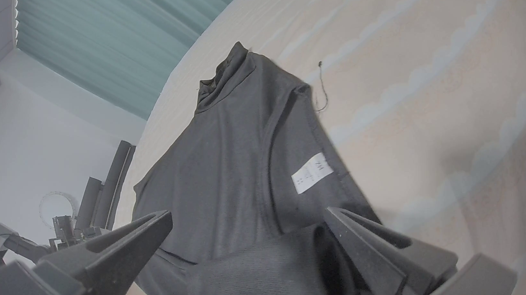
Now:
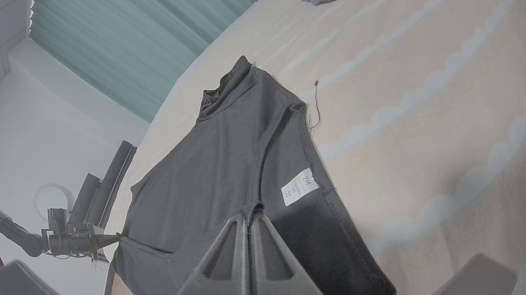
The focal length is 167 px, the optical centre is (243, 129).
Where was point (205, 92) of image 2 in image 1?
[202, 82]
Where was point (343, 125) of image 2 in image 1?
[352, 106]
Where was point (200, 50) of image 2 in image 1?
[191, 41]
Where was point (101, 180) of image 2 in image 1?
[103, 182]
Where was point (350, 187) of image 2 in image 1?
[365, 169]
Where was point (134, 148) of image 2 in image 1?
[133, 147]
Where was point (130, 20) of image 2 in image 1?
[118, 17]
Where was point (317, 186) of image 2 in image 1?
[330, 171]
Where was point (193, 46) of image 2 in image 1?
[184, 38]
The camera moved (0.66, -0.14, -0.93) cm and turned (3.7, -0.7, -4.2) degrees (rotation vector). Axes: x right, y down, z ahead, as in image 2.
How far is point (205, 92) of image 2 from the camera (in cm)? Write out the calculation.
Match in image 1: (202, 82)
Lens distortion: small
With the camera's turn undone = (202, 82) rotated by (-3.7, 0.7, 4.2) degrees = (208, 91)
Parallax in x = 208 - 205 = 3 px, too small to triangulate
Depth ~ 35.3 cm
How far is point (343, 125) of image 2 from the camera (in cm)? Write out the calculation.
Match in image 1: (352, 106)
Lens distortion: too large to triangulate
Depth ~ 13.4 cm
